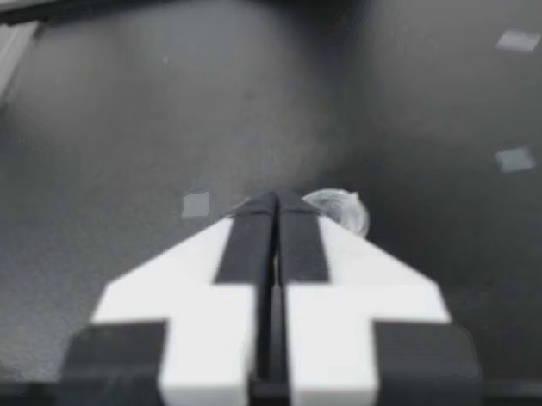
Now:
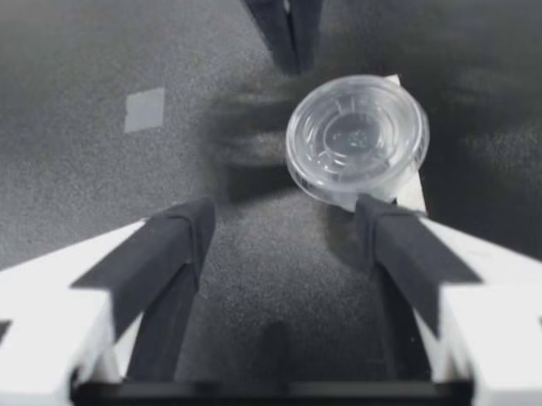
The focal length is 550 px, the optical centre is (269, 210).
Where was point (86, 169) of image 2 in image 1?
[156, 239]
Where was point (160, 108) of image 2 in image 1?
[206, 205]
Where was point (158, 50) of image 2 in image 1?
[205, 169]
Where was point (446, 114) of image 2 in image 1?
[382, 215]
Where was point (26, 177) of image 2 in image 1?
[115, 243]
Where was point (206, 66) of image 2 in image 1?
[236, 181]
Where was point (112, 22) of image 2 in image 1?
[174, 151]
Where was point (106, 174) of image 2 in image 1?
[170, 242]
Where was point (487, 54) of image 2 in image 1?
[407, 182]
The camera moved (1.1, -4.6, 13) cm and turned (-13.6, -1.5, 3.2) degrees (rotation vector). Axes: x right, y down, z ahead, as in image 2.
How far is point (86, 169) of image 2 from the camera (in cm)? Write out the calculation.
In image 1: (156, 239)
Lens distortion: small
Corrected for the turn = (156, 239) rotated by (13.6, 1.5, -3.2) degrees = (168, 113)
Parallax in x = 168 − 86 = 82 px
Pixels from centre = 168 − 269 = -101 px
Depth = (focal length × move right − pixels from centre × move ahead) / parallax = (550 × 1.1 − (-101) × 13) / 82 = (605 − (-1313)) / 82 = 1918 / 82 = 23.4 cm
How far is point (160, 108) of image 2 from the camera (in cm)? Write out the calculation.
In image 1: (206, 205)
Lens distortion: small
Corrected for the turn = (206, 205) rotated by (13.6, 1.5, -3.2) degrees = (215, 75)
Parallax in x = 215 − 160 = 55 px
Pixels from centre = 215 − 269 = -54 px
Depth = (focal length × move right − pixels from centre × move ahead) / parallax = (550 × 1.1 − (-54) × 13) / 55 = (605 − (-702)) / 55 = 1307 / 55 = 23.8 cm
